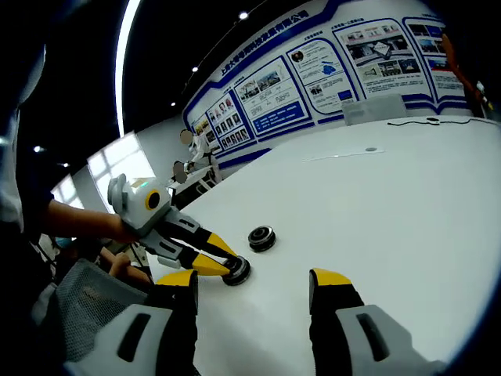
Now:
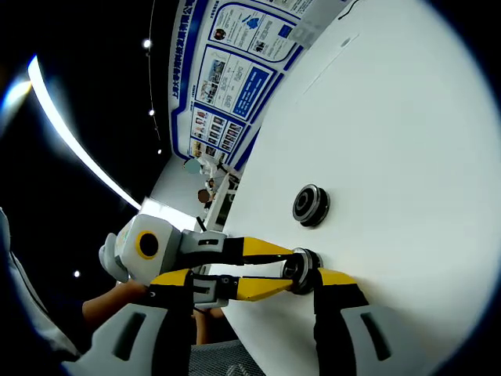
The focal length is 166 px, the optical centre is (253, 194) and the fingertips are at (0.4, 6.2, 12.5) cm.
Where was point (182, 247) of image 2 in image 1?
[166, 216]
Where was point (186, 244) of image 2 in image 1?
[170, 216]
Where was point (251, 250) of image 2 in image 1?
[213, 241]
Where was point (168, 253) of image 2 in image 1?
[158, 214]
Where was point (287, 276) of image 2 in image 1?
[227, 267]
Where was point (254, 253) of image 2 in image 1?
[214, 244]
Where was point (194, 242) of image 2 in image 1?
[177, 218]
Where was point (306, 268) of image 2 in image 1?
[241, 268]
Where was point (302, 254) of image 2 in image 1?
[242, 260]
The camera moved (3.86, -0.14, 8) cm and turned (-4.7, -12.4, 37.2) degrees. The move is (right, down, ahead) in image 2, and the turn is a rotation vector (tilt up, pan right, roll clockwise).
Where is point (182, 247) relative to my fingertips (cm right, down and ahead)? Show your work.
Match in image 1: (166, 216)
Lens distortion: small
Without the rotation = (166, 216) rotated by (4.7, 12.4, -37.2) degrees = (230, 235)
Disparity in x = 230 − 182 = 48 px
Pixels from centre = 230 − 253 = -23 px
Depth = (focal length × move right − pixels from centre × move ahead) / disparity = (166 × 3.86 − (-23) × 8) / 48 = (640.76 − (-184)) / 48 = 824.76 / 48 = 17.2 cm
Right of the camera ≈ -8.3 cm
Down from the camera ≈ 6.2 cm
Offset = (right, down, depth) − fingertips = (-8.3, 6.2, 17.2) − (0.4, 6.2, 12.5) = (-8.7, 0.0, 4.7) cm
Would closing now pinch that exact spot? no
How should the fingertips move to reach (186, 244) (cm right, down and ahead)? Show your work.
Match in image 1: (170, 216)
Lens distortion: small
Without the rotation = (170, 216) rotated by (4.7, 12.4, -37.2) degrees = (233, 233)
Disparity in x = 233 − 186 = 47 px
Pixels from centre = 233 − 253 = -20 px
Depth = (focal length × move right − pixels from centre × move ahead) / disparity = (166 × 3.86 − (-20) × 8) / 47 = (640.76 − (-160)) / 47 = 800.76 / 47 = 17.0 cm
Right of the camera ≈ -7.5 cm
Down from the camera ≈ 5.7 cm
Offset = (right, down, depth) − fingertips = (-7.5, 5.7, 17.0) − (0.4, 6.2, 12.5) = (-7.9, -0.5, 4.5) cm
Would closing now pinch that exact spot? no
